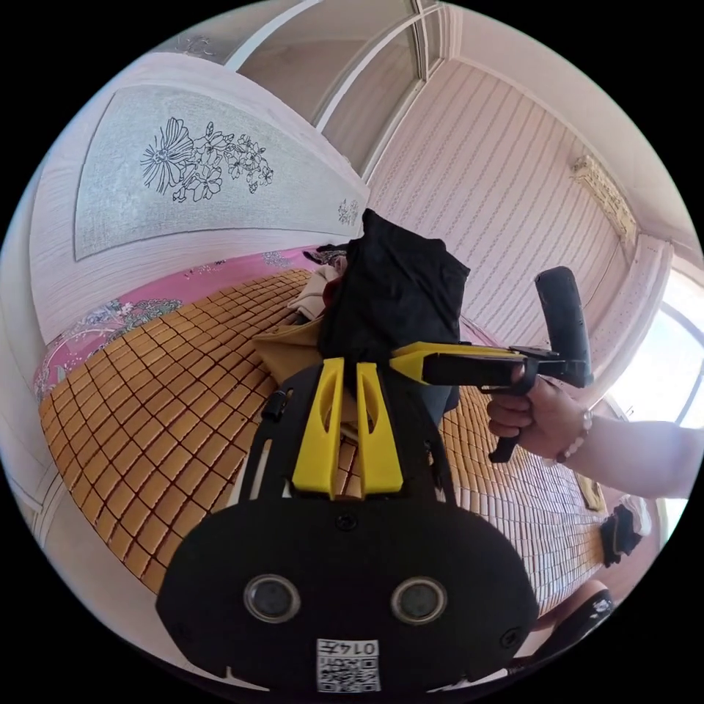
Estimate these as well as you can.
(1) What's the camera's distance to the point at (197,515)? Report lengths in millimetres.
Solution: 109 millimetres
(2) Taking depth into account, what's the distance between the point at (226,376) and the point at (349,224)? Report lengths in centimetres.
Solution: 134.9 centimetres
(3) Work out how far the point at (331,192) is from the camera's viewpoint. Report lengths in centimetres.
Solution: 79.4 centimetres
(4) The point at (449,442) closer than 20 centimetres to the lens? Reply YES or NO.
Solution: NO
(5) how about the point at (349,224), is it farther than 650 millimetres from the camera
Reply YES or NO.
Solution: YES
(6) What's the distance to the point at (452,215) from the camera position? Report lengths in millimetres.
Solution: 1325 millimetres
